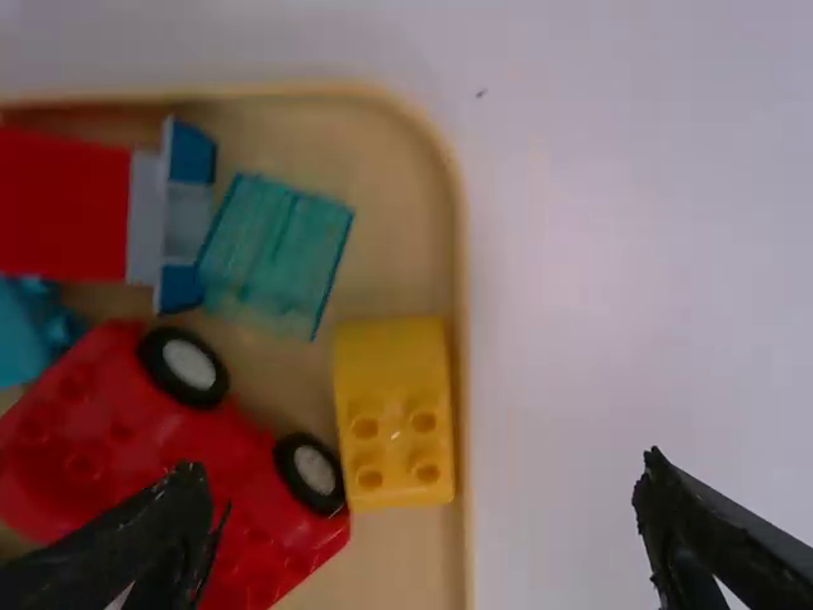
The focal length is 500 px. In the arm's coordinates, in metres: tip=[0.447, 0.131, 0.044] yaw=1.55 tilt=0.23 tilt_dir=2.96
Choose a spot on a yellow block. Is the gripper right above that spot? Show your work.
Yellow block: pixel (395, 412)
Spot straight below the gripper: (413, 395)
Offset right in the picture ~ -0.005 m
Offset up in the picture ~ -0.005 m
Picture right, in the arm's axes = (cos(yaw), sin(yaw)) = (cos(1.55), sin(1.55)) = (0.021, 1.000)
Picture up, in the arm's axes = (-sin(yaw), cos(yaw)) = (-1.000, 0.021)
Move = offset right * picture right + offset up * picture up = -0.005 * (0.021, 1.000) + (-0.005) * (-1.000, 0.021) = (0.005, -0.005) m
Target = tip + move = (0.447, 0.131) + (0.005, -0.005) = (0.452, 0.126) m
Distance to move = sqrt(0.005**2 + (-0.005)**2) = 0.007 m
Lined up (within 0.02 m)? 0.007 < 0.02, so yes
